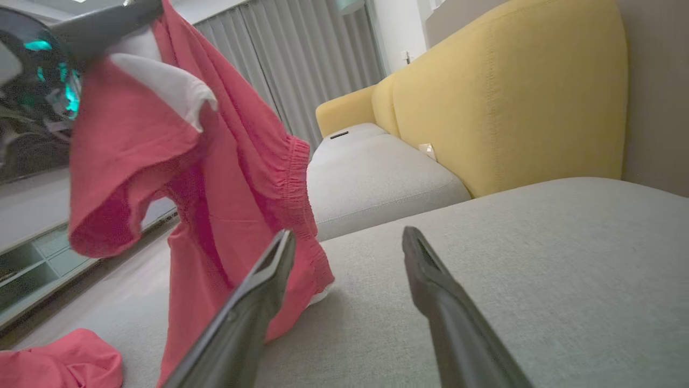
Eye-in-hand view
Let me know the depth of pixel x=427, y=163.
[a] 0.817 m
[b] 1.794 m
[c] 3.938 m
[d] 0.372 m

[a] 0.817 m

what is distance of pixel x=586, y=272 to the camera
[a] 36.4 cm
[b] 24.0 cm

[b] 24.0 cm

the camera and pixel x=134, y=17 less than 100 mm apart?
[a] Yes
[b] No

[b] No

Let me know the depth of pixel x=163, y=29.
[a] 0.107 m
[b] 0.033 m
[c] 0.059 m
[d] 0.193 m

[d] 0.193 m

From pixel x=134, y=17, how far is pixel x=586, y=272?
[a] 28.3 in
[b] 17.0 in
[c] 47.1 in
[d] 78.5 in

[b] 17.0 in

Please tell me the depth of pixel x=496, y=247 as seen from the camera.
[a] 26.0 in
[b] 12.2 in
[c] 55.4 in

[b] 12.2 in

